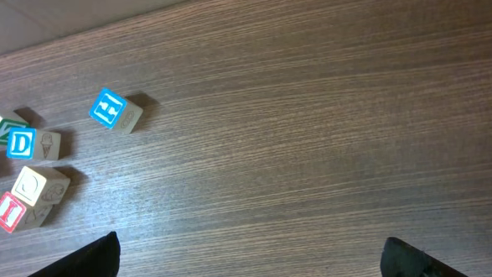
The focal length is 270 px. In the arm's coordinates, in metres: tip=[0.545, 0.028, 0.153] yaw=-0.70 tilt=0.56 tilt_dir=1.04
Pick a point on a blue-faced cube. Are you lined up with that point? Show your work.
Blue-faced cube: pixel (116, 112)
Going straight down, the gripper lands at: (269, 209)
Gap right in the picture ~ -0.140 m
Gap up in the picture ~ 0.086 m
Picture right, in the arm's axes = (cos(yaw), sin(yaw)) = (cos(-0.70), sin(-0.70)) = (0.765, -0.644)
Picture up, in the arm's axes = (-sin(yaw), cos(yaw)) = (0.644, 0.765)
Move = gap right * picture right + gap up * picture up = -0.140 * (0.765, -0.644) + 0.086 * (0.644, 0.765) = (-0.052, 0.156) m
New position = tip + move = (0.545, 0.028) + (-0.052, 0.156) = (0.493, 0.184) m
Length of the move = sqrt((-0.052)**2 + 0.156**2) = 0.164 m
Lined up (within 0.02 m)? 0.164 >= 0.02, so no
